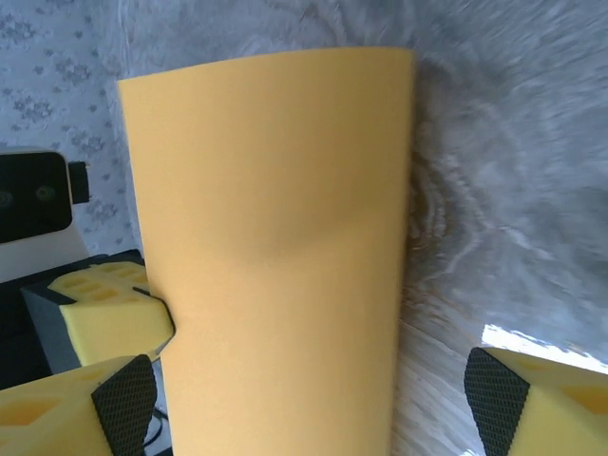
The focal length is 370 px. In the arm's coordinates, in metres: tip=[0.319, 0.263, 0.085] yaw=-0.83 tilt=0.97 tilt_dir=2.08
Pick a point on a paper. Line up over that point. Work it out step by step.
Paper: at (271, 159)
Spot straight below the gripper: (469, 296)
Error right in the image: about -0.030 m
Error up in the image: about 0.050 m
Image right, in the arm's axes = (cos(yaw), sin(yaw)) = (cos(-0.83), sin(-0.83)) = (0.675, -0.738)
Image up, in the arm's axes = (-sin(yaw), cos(yaw)) = (0.738, 0.675)
Move = error right * image right + error up * image up = -0.030 * (0.675, -0.738) + 0.050 * (0.738, 0.675) = (0.017, 0.056) m
Goal = tip + move = (0.319, 0.263) + (0.017, 0.056) = (0.336, 0.319) m
Distance to move = sqrt(0.017^2 + 0.056^2) = 0.059 m
Lined up before moving (within 0.02 m)? 0.059 >= 0.02, so no
